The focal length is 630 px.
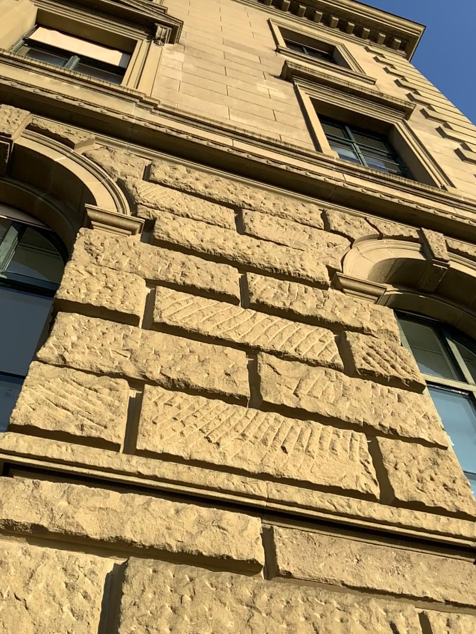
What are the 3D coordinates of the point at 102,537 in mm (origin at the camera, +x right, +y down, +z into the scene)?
(-535, 873, 2472)

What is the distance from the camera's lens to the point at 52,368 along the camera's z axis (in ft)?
10.3

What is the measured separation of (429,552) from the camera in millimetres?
3022

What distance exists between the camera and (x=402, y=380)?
4045 mm

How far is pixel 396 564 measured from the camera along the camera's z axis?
2890 millimetres

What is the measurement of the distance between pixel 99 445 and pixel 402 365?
7.12 feet

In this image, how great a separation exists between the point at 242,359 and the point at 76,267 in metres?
1.21

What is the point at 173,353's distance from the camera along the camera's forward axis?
11.7 ft

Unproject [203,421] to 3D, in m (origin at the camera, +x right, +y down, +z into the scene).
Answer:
(-0.17, 0.53, 3.19)

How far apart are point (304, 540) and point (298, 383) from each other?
1.07 meters

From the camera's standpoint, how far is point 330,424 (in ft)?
11.5

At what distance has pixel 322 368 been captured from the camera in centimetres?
391

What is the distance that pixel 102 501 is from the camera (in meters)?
2.61

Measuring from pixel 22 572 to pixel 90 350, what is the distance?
1.34 m

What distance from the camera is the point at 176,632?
2.23 m

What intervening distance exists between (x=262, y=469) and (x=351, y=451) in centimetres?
57

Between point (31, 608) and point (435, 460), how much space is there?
223 centimetres

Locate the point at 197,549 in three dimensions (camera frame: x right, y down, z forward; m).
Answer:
(-0.16, 0.95, 2.56)
